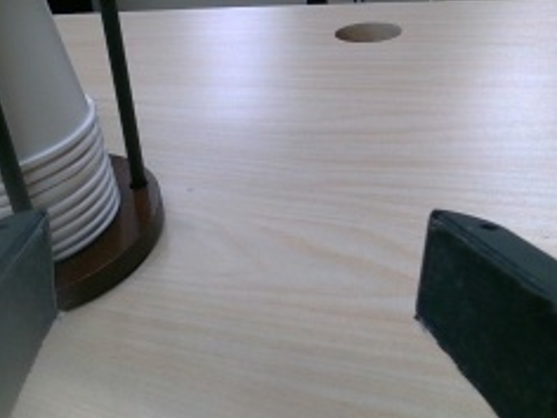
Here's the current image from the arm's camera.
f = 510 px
- Is point (485,209) nearer than 50 cm to the camera or not? (Y/N)
= Y.
- Which sits further from the lens, point (175,154) or point (178,107)?
= point (178,107)
- Looking at this photo, is point (494,209) or point (336,8) farther from where the picture was taken?
= point (336,8)
- Compute the norm of the vector from point (175,154) to point (336,8). [centimeters] Leave out the unit.
= 27.6
- how far away is point (178,107) from point (485,209)
[centimeters] Leave out the unit.
= 18.9
- I'd like the distance from the camera to point (534,112). [centimeters] Leave out the unit.
= 28.7
- What's the depth of point (536,131) in this frame? [centimeters] Leave out the unit.
= 27.0
